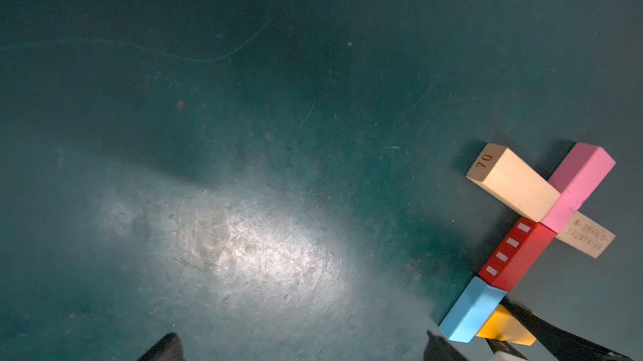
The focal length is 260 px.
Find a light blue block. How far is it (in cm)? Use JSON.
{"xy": [480, 297], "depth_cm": 20.9}
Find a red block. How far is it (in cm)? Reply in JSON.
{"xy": [529, 238], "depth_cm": 19.4}
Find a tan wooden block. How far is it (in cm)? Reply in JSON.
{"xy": [501, 172], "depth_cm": 16.3}
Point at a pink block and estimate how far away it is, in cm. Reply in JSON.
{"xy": [588, 163], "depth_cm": 17.8}
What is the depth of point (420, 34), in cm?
13.2
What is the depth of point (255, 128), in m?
0.131
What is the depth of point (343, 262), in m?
0.178
